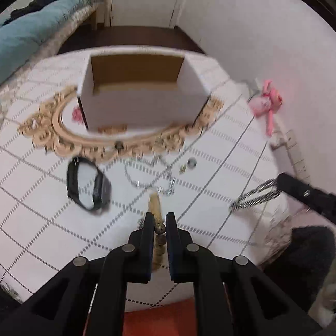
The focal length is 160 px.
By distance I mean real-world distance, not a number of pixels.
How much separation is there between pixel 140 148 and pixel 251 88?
2.873ft

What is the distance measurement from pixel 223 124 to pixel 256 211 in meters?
0.170

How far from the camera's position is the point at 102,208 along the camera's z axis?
0.177 meters

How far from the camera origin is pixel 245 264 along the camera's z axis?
0.203 feet

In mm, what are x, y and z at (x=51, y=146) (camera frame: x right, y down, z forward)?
(-172, -35, 188)

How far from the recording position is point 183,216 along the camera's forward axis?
0.198 meters

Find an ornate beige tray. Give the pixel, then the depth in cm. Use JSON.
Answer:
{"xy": [67, 144], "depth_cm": 19.6}

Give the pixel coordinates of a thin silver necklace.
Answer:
(149, 178)

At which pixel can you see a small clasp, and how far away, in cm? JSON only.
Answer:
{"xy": [182, 169], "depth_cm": 22.4}

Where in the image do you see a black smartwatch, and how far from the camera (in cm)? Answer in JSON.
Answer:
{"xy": [87, 183], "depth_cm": 18.4}

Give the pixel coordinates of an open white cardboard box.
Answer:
[139, 90]

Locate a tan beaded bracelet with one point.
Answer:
[154,203]

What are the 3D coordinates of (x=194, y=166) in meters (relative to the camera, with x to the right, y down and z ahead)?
(0.039, -0.001, 0.231)

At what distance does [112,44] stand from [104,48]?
1.165 m

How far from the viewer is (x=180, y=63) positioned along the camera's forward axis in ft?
0.841

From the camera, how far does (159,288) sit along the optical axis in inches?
6.02

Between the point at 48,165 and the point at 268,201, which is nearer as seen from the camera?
the point at 48,165

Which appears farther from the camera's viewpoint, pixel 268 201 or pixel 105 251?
pixel 268 201

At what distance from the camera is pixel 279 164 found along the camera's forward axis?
740 mm

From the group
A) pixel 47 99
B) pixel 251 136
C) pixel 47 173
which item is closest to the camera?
pixel 47 173

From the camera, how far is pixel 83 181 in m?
0.182

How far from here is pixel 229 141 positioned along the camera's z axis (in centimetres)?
27.1

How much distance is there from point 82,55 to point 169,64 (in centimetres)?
24.8
